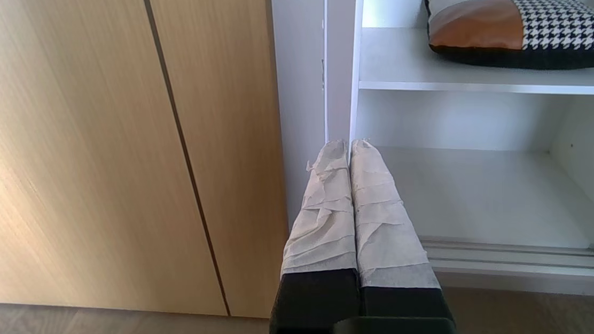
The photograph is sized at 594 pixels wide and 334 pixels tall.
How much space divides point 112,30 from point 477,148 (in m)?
1.265

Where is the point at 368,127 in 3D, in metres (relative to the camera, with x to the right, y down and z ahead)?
(0.281, -0.155, 1.362)

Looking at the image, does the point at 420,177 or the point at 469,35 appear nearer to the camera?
the point at 469,35

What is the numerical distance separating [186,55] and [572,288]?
111.6cm

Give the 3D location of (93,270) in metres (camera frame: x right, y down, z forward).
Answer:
(-0.482, 0.244, 0.837)

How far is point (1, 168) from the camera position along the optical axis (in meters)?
0.681

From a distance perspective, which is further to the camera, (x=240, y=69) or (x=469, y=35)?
(x=469, y=35)

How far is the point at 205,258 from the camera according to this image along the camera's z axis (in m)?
0.767

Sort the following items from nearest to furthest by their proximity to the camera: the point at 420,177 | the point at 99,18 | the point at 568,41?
1. the point at 99,18
2. the point at 568,41
3. the point at 420,177

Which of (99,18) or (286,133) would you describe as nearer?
(99,18)

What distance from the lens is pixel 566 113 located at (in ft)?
3.772

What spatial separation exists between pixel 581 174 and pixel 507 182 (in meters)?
0.210

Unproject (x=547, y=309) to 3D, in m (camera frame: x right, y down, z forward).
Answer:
(0.660, 0.377, 0.881)

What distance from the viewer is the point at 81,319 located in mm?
958

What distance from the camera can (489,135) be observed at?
4.208 feet

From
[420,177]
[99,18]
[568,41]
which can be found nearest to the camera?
[99,18]

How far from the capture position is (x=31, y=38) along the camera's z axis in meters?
0.531

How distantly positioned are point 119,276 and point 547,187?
1301mm

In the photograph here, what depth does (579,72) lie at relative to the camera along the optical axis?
74.7 cm

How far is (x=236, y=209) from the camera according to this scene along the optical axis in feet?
2.221

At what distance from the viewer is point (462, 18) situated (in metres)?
0.765

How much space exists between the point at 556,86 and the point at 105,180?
0.936m

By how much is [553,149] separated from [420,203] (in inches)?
22.05
